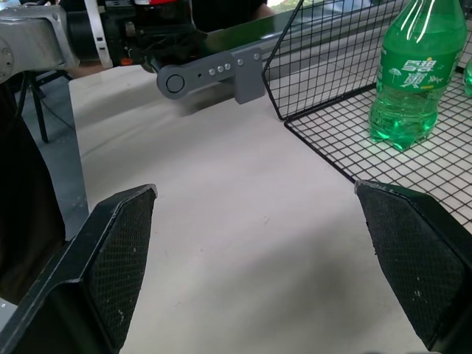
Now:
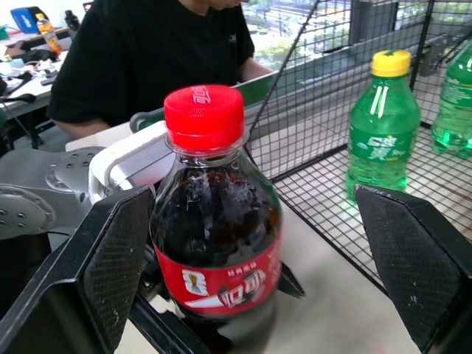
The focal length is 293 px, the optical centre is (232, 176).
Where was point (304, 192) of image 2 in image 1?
[322, 131]
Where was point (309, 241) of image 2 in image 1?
[327, 176]
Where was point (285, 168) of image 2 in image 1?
[302, 107]
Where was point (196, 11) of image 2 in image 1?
out of view
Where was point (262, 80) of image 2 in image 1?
[280, 15]
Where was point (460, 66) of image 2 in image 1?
out of view
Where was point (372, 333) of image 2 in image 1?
hidden
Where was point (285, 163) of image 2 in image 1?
[303, 102]
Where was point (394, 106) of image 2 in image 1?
[437, 23]
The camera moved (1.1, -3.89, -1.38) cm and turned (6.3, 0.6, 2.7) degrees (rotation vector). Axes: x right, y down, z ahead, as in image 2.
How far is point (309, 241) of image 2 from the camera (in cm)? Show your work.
In image 1: (327, 176)
Lens distortion: small
Corrected for the turn = (327, 176) rotated by (-6.3, -0.6, -2.7) degrees = (325, 204)
Shift in y = 204 - 241 = -37 px
Pixels from centre = 204 - 176 = 28 px
Depth = (focal length * move down - pixels from centre * move ahead) / shift = (293 * (-3.89) - 28 * (-1.38)) / (-37) = (-1139.77 - (-38.64)) / (-37) = -1101.13 / (-37) = 29.8 cm
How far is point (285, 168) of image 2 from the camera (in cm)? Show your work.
In image 1: (302, 107)
Lens distortion: small
Corrected for the turn = (302, 107) rotated by (-6.3, -0.6, -2.7) degrees = (295, 137)
Shift in y = 137 - 168 = -31 px
Pixels from centre = 137 - 176 = -39 px
Depth = (focal length * move down - pixels from centre * move ahead) / shift = (293 * (-3.89) - (-39) * (-1.38)) / (-31) = (-1139.77 - 53.82) / (-31) = -1193.59 / (-31) = 38.5 cm
